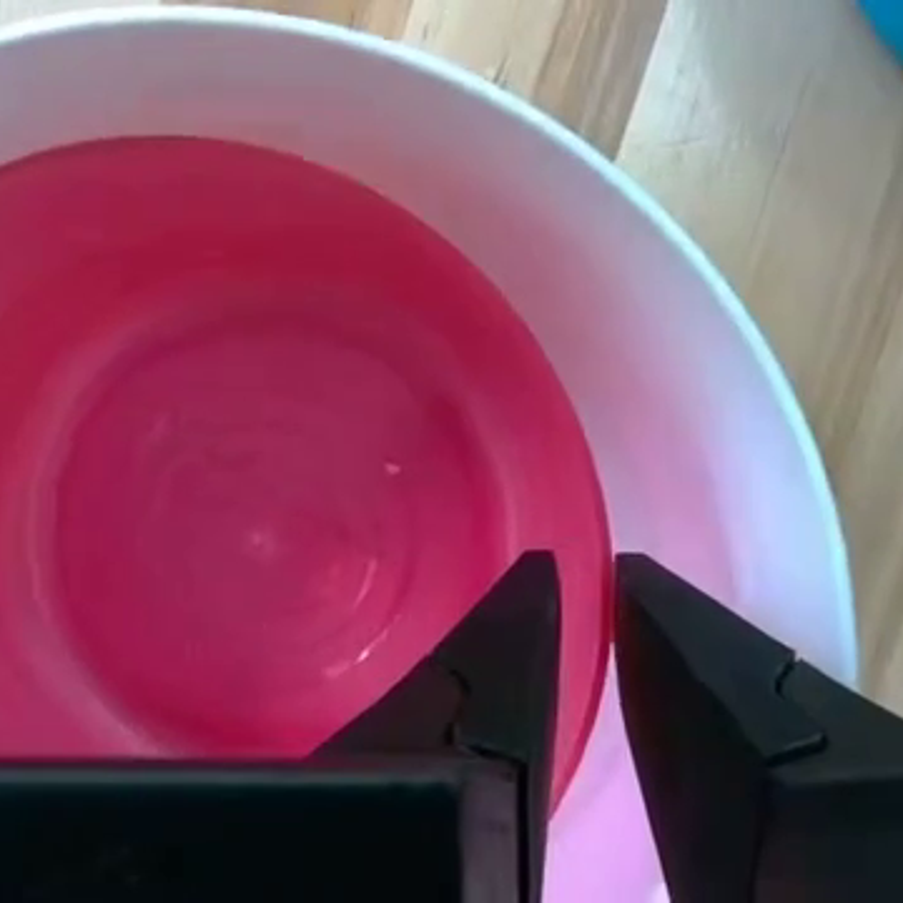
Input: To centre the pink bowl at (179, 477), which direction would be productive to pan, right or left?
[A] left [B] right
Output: A
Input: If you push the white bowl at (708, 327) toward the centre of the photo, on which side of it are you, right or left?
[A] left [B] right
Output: B
